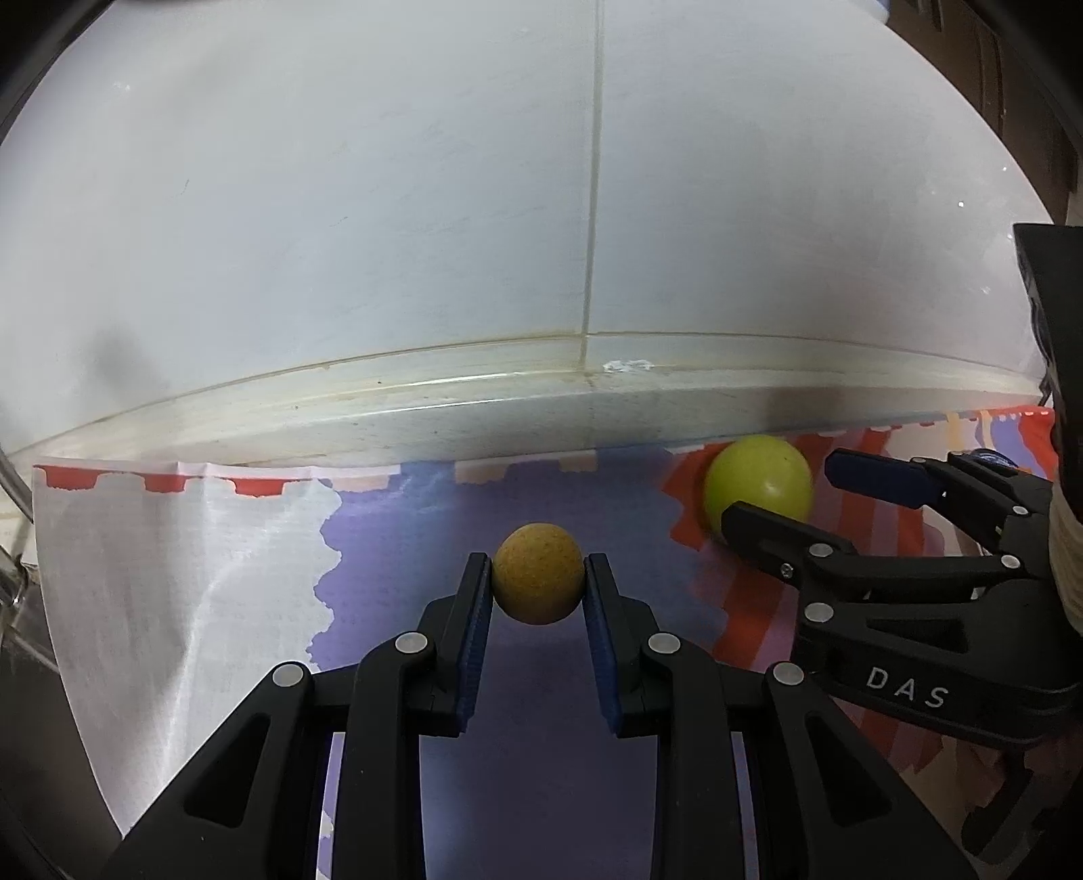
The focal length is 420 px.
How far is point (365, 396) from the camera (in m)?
0.160
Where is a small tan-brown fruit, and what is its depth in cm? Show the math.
Location: (539, 560)
Edges: (538, 523), (538, 624)
Size in pixels = 624 - 523 = 101 px
Actual size ≈ 2.7 cm
Distance = focal length × actual size / size in pixels = 420 × 2.7 / 101 = 11.2 cm
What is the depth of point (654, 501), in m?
0.175
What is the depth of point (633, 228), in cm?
13.1
